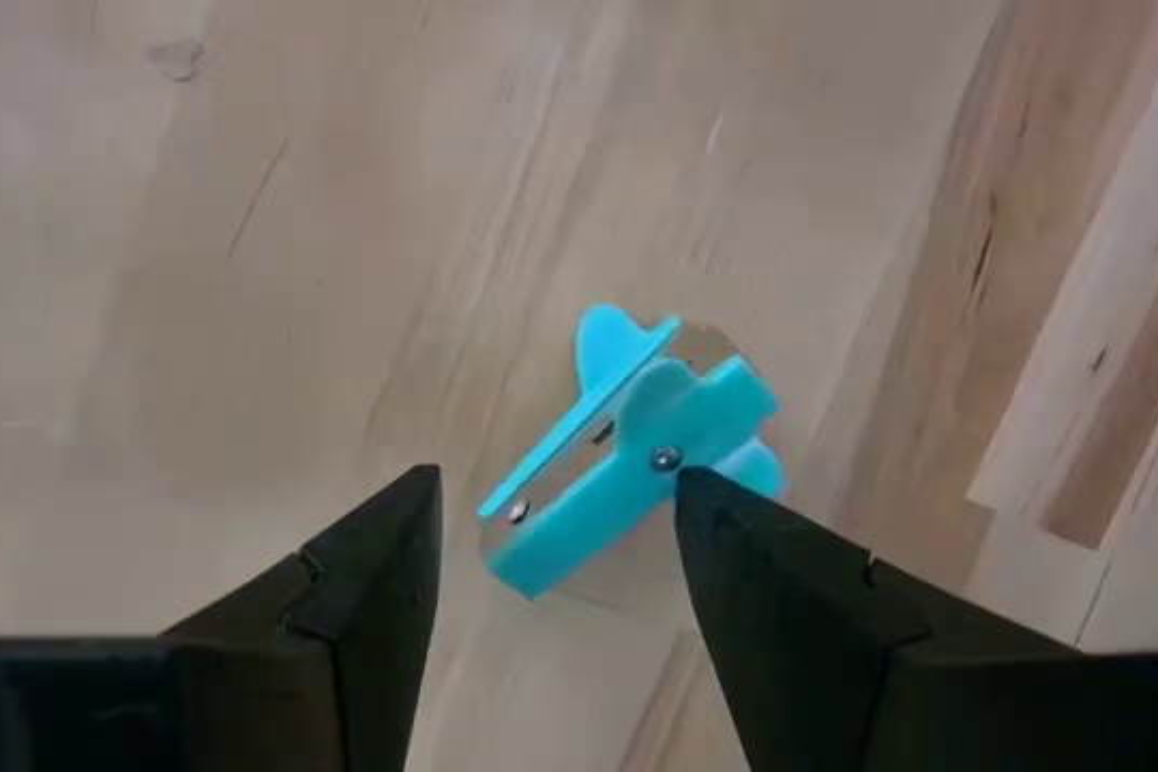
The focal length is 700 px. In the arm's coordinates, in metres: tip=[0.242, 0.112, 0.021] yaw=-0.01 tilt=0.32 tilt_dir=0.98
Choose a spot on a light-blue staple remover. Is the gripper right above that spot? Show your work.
Light-blue staple remover: pixel (629, 449)
Spot straight below the gripper: (565, 510)
Offset right in the picture ≈ 0.010 m
Offset up in the picture ≈ 0.010 m
Picture right, in the arm's axes = (cos(yaw), sin(yaw)) = (cos(-0.01), sin(-0.01)) = (1.000, -0.010)
Picture up, in the arm's axes = (-sin(yaw), cos(yaw)) = (0.010, 1.000)
Move = offset right × picture right + offset up × picture up = 0.010 × (1.000, -0.010) + 0.010 × (0.010, 1.000) = (0.010, 0.010) m
New position = tip + move = (0.242, 0.112) + (0.010, 0.010) = (0.252, 0.122) m
Distance to move = √(0.010² + 0.010²) = 0.014 m
Lined up (within 0.02 m)? 0.014 < 0.02, so yes
